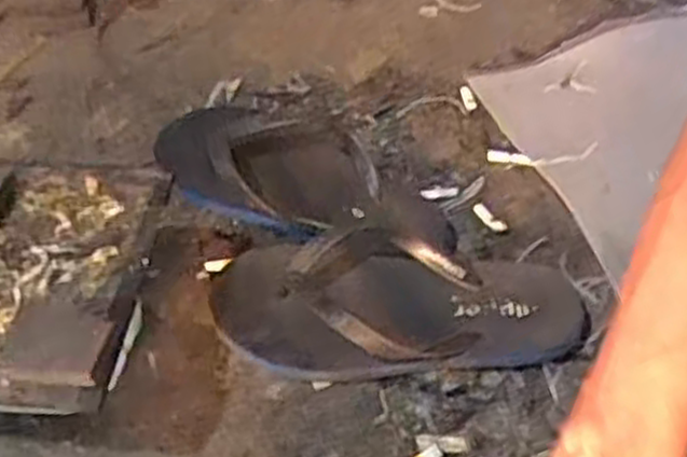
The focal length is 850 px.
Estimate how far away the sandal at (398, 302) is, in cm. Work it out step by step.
Edge pixels: (210, 305), (587, 336)
Physical size ≈ 27.4 cm
Size in pixels = sqrt((587 - 210)^2 + (336 - 305)^2) = 378 px
Depth = focal length * physical size / size in pixels = 850 * 27.4 / 378 = 61.6 cm
